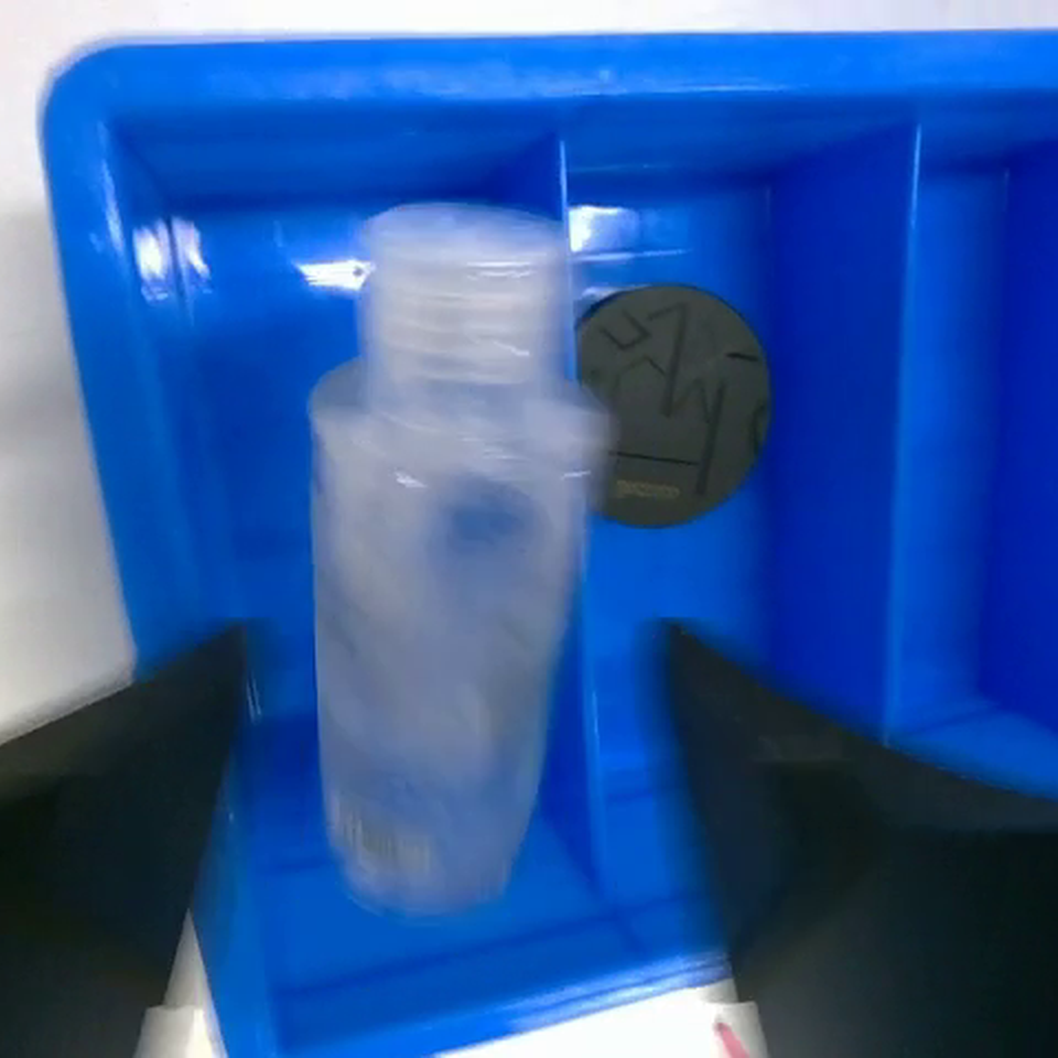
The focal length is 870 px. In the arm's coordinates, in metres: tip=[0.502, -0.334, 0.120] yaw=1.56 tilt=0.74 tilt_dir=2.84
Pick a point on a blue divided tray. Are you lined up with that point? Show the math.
Blue divided tray: pixel (940, 219)
Spot straight below the gripper: (375, 542)
Error right in the image ≈ 0.169 m
Error up in the image ≈ 0.090 m
Image right, in the arm's axes = (cos(yaw), sin(yaw)) = (cos(1.56), sin(1.56)) = (0.011, 1.000)
Image up, in the arm's axes = (-sin(yaw), cos(yaw)) = (-1.000, 0.011)
Move = error right * image right + error up * image up = 0.169 * (0.011, 1.000) + 0.090 * (-1.000, 0.011) = (-0.088, 0.170) m
New position = tip + move = (0.502, -0.334) + (-0.088, 0.170) = (0.414, -0.164) m
Distance to move = sqrt((-0.088)^2 + 0.170^2) = 0.191 m
Lined up (within 0.02 m)? 0.191 >= 0.02, so no
